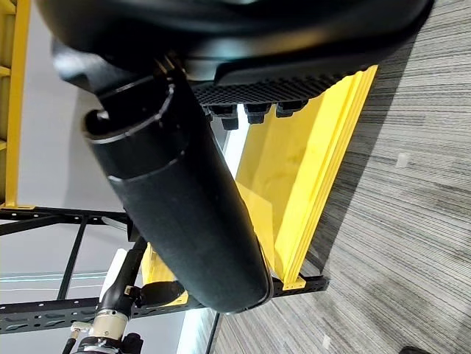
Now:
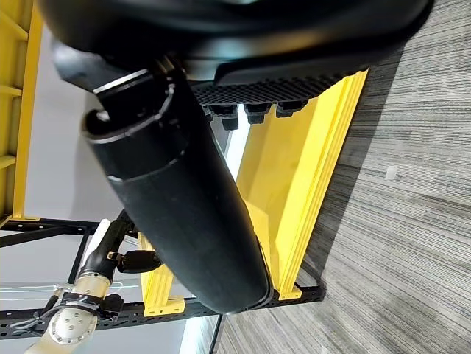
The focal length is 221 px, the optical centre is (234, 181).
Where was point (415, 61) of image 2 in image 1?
[432, 41]
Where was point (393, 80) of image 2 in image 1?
[407, 62]
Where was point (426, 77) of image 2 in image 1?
[443, 59]
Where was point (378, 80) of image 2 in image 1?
[391, 62]
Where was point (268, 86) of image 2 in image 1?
on the gripper
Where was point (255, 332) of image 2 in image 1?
[255, 319]
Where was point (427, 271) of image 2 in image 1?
[437, 261]
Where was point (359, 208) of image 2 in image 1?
[367, 197]
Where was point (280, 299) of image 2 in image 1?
[283, 289]
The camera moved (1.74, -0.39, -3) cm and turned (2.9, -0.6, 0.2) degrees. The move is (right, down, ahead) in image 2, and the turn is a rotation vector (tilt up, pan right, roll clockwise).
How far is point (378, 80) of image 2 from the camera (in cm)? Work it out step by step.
Same point in image 1: (391, 62)
Lens distortion: small
Without the rotation = (391, 62) rotated by (-2.9, 0.6, -0.2) degrees = (390, 75)
Parallax in x = 390 - 378 = 12 px
Pixels from centre = 390 - 234 = 156 px
Depth = (focal length * move right - pixels from centre * move ahead) / parallax = (221 * 1.74 - 156 * (-3)) / 12 = (384.54 - (-468)) / 12 = 852.54 / 12 = 71.0 cm
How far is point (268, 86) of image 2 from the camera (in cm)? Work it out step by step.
Same point in image 1: it moves with the camera, so can't triangulate
Estimated depth: about 7.1 cm
